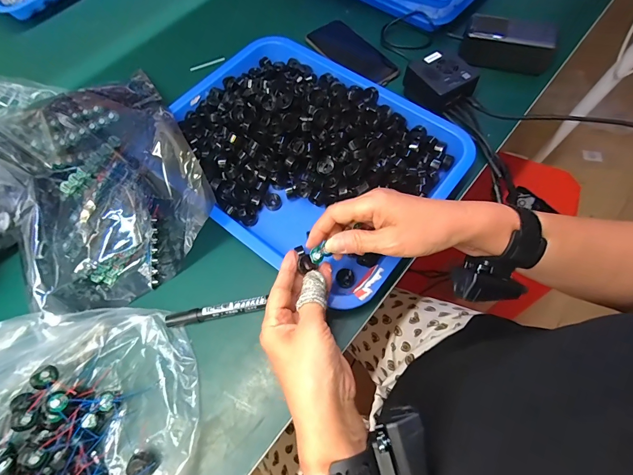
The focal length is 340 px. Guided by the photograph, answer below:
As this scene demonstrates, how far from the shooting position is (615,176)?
132.7cm

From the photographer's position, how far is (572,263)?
312 mm

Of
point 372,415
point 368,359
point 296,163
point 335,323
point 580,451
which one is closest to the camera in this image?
point 580,451

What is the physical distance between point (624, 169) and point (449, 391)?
1.495 metres

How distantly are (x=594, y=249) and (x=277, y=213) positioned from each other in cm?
33.2

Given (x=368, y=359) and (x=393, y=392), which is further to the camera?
(x=368, y=359)

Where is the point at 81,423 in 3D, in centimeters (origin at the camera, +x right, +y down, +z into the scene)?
(-23.2, 18.3, 33.2)

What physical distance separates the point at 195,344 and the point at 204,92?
356 millimetres

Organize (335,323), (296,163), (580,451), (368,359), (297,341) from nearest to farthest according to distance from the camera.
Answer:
(580,451) → (297,341) → (335,323) → (296,163) → (368,359)

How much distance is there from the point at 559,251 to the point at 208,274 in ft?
1.220

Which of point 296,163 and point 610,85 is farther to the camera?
point 610,85

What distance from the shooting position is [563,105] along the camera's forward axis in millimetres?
1367

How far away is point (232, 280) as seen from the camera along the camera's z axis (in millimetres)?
416

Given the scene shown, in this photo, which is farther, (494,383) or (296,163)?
(296,163)

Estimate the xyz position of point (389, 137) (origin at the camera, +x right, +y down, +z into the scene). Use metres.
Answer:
(0.099, -0.136, 0.459)

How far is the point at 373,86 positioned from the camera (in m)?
0.483

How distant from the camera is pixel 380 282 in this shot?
14.33 inches

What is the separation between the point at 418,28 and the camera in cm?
56.6

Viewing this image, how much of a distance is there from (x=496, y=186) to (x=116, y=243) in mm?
489

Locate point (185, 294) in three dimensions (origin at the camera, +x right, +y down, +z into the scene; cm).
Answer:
(-16.0, 6.9, 41.1)

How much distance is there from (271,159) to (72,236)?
0.817ft

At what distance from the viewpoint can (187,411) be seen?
33.9cm

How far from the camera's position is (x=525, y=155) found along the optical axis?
1256mm
